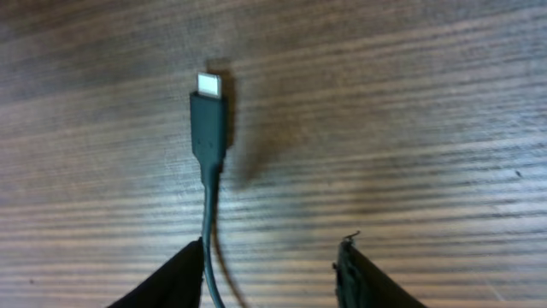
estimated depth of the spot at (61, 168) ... 11.7 cm
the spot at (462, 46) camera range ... 7.2 cm
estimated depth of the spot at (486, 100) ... 7.7 cm
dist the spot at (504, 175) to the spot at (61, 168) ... 16.6 cm
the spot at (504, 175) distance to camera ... 8.7 cm
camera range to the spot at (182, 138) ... 10.0 cm
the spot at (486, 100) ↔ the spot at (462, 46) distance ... 1.8 cm
